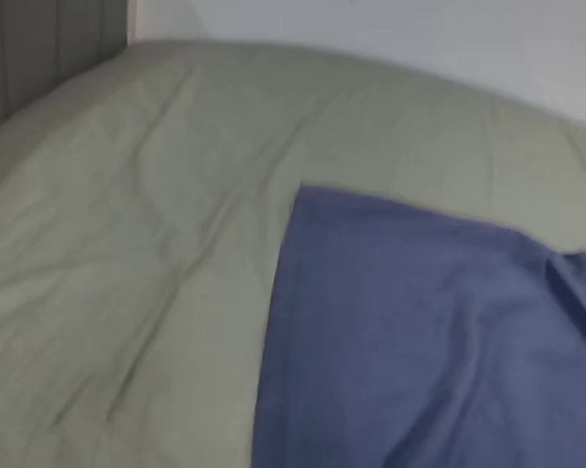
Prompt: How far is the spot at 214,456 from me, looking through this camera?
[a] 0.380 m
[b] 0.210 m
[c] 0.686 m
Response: b

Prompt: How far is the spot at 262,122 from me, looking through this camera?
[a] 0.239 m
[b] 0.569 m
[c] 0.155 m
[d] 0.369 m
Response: b

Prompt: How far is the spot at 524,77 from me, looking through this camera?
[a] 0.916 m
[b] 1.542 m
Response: a

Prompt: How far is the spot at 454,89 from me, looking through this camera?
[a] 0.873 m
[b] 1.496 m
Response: a

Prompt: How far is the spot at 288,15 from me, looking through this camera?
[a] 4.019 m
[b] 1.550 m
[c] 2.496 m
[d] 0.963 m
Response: d

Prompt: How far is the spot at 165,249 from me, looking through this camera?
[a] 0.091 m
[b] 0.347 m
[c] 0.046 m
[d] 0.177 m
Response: b

